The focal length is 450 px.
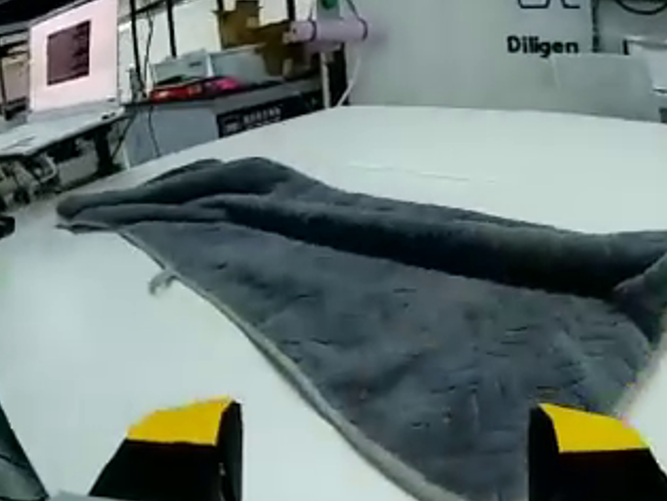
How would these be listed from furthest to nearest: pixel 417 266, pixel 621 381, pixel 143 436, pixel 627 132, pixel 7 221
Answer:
pixel 627 132
pixel 7 221
pixel 417 266
pixel 621 381
pixel 143 436

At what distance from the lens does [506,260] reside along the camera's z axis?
32.6cm

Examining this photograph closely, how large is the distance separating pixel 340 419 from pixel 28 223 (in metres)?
0.655

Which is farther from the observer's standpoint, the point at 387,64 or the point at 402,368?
the point at 387,64

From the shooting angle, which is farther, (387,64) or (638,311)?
(387,64)

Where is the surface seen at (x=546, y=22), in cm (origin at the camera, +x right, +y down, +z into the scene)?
(126.3, -135.6, 221.3)

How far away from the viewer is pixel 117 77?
2.407 feet

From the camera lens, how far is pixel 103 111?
0.738 m

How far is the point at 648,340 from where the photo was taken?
0.231m

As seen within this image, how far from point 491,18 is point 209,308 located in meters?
2.734

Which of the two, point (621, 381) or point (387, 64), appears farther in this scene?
point (387, 64)

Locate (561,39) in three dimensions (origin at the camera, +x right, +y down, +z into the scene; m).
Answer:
(1.347, -1.244, 2.205)

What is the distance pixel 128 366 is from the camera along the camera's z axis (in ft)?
0.979

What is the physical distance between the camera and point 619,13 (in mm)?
1913

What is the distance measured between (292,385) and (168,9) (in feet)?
19.224

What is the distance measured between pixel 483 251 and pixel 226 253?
237 millimetres

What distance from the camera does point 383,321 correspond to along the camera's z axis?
0.307m

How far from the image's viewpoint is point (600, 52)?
2.082 metres

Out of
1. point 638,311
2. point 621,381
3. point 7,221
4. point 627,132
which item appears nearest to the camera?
point 621,381

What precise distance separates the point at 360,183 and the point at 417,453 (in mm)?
470

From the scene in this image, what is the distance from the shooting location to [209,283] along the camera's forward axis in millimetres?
387

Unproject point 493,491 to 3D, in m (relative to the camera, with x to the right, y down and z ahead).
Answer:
(0.066, 0.108, 0.168)

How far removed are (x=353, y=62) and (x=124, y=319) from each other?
287.2 cm
